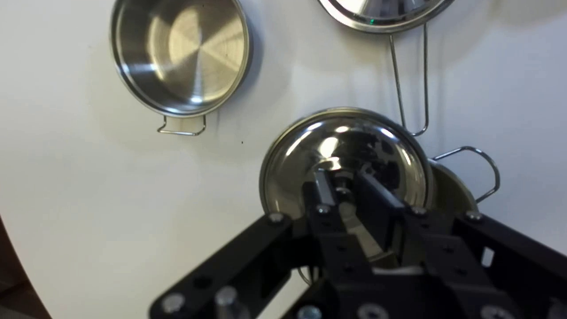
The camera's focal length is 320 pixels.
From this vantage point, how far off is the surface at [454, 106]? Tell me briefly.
It's roughly 0.231 m from the lens.
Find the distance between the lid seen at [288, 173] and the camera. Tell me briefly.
I'd estimate 0.187 m.
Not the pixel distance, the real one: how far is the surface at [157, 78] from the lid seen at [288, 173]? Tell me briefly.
Roughly 0.137 m.
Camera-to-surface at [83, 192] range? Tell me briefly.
Roughly 0.312 m from the viewpoint.
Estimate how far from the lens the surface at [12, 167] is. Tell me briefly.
0.320 m from the camera.
